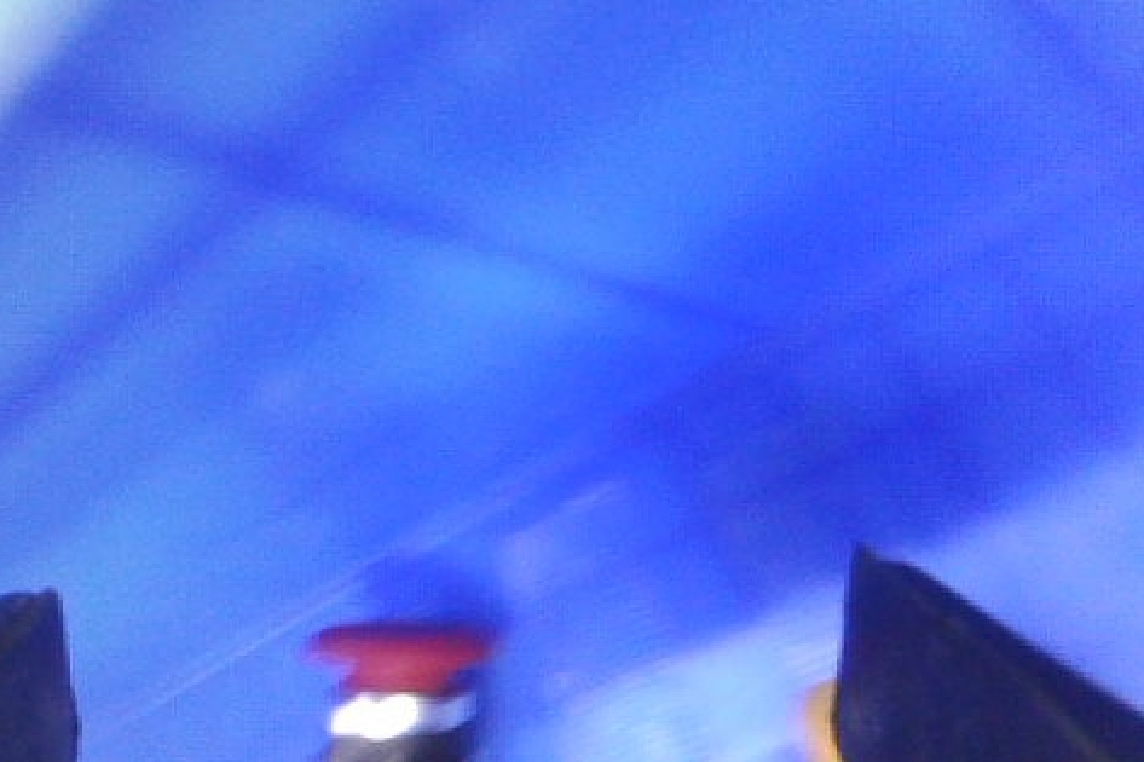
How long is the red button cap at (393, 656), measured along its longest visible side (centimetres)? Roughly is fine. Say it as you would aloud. four centimetres
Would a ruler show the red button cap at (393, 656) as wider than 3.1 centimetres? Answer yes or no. no
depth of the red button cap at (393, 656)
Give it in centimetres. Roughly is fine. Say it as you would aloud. twenty-four centimetres
